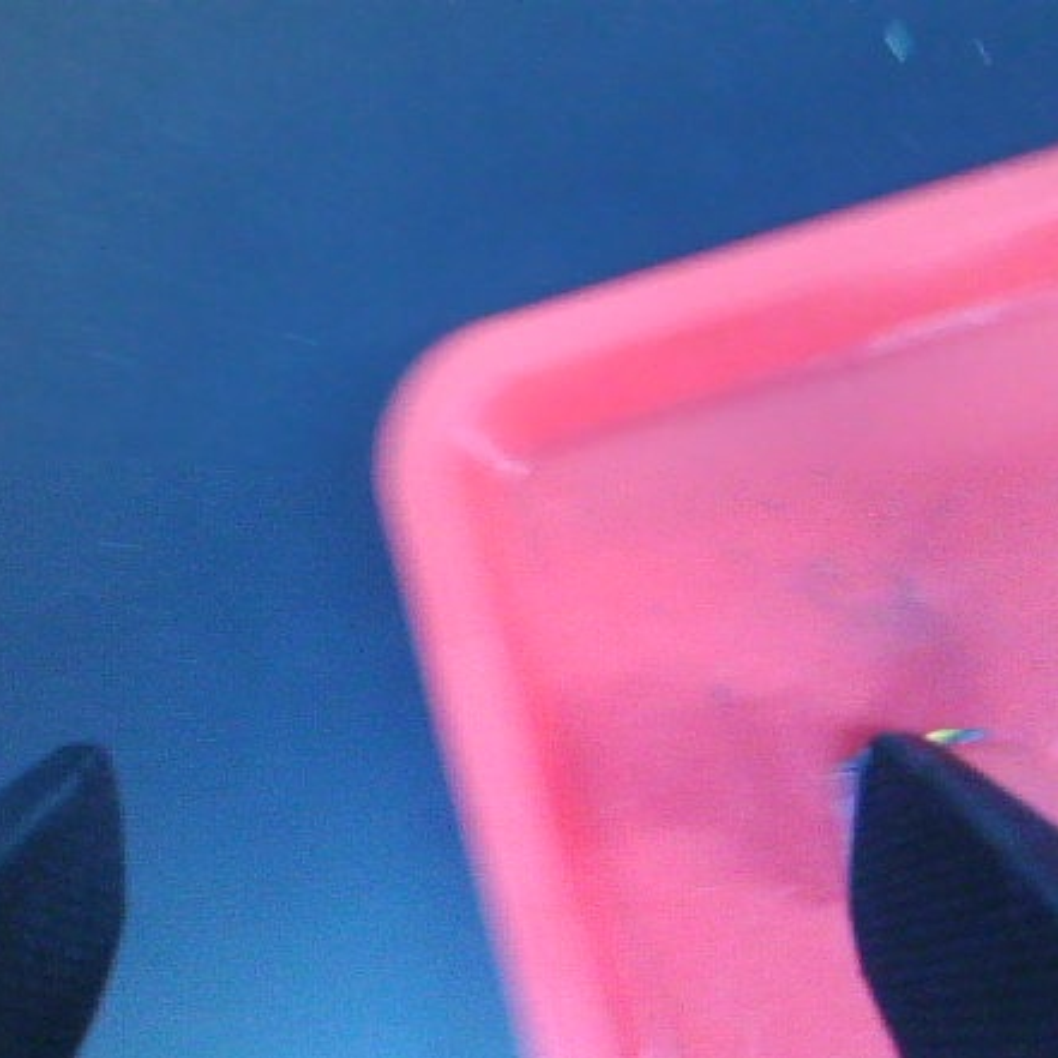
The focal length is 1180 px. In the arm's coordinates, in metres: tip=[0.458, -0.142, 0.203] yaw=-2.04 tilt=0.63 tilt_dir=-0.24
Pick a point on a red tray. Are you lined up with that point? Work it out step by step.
Red tray: at (932, 457)
Spot straight below the gripper: (599, 812)
Error right in the image ≈ 0.085 m
Error up in the image ≈ 0.089 m
Image right, in the arm's axes = (cos(yaw), sin(yaw)) = (cos(-2.04), sin(-2.04)) = (-0.452, -0.892)
Image up, in the arm's axes = (-sin(yaw), cos(yaw)) = (0.892, -0.452)
Move = error right × image right + error up × image up = 0.085 × (-0.452, -0.892) + 0.089 × (0.892, -0.452) = (0.041, -0.116) m
Goal = tip + move = (0.458, -0.142) + (0.041, -0.116) = (0.499, -0.258) m
Distance to move = √(0.041² + (-0.116)²) = 0.123 m
Lined up (within 0.02 m)? 0.123 ≥ 0.02, so no
